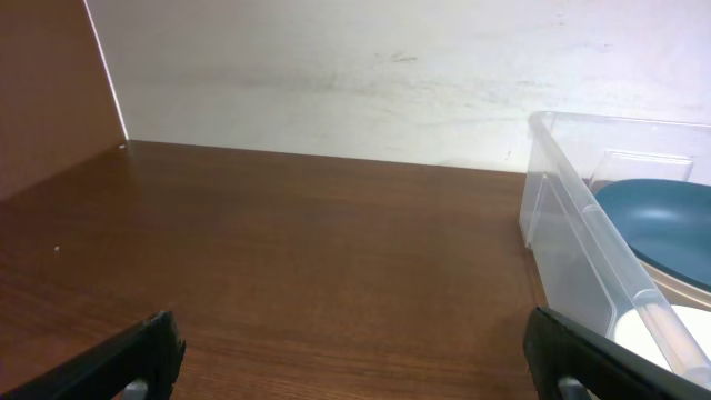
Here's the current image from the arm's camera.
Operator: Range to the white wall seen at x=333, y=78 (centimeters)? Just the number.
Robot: 58.3
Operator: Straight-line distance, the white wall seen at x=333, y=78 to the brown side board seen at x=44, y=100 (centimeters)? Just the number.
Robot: 44.7
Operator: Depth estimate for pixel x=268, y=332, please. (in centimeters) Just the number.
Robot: 30.8
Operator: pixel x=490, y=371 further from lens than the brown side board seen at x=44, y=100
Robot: no
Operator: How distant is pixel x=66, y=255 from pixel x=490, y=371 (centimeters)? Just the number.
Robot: 44.5
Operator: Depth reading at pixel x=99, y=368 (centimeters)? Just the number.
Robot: 6.6
